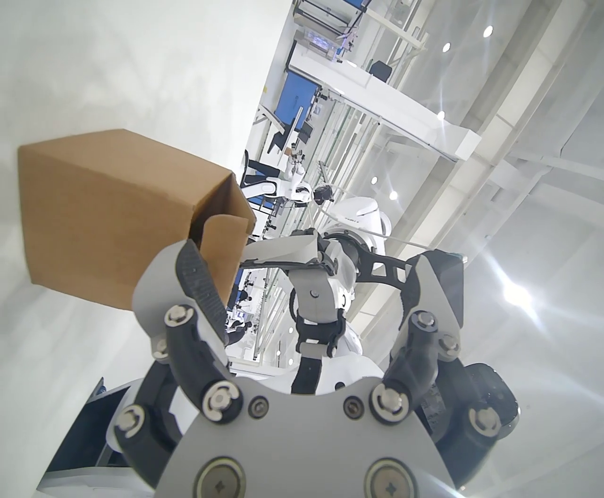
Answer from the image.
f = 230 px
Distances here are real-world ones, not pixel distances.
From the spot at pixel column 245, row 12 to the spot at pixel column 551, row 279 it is 489.0cm.
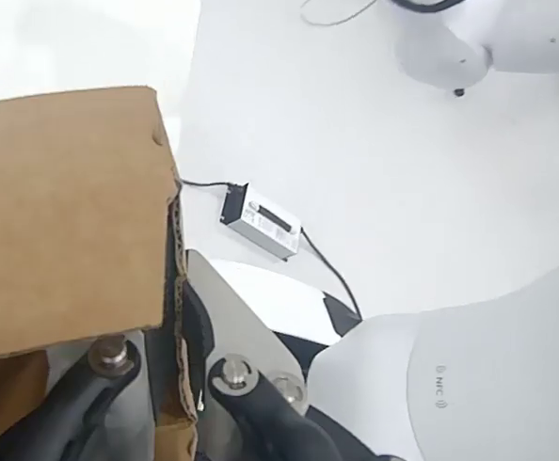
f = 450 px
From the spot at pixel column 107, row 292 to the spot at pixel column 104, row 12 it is 56.3cm.
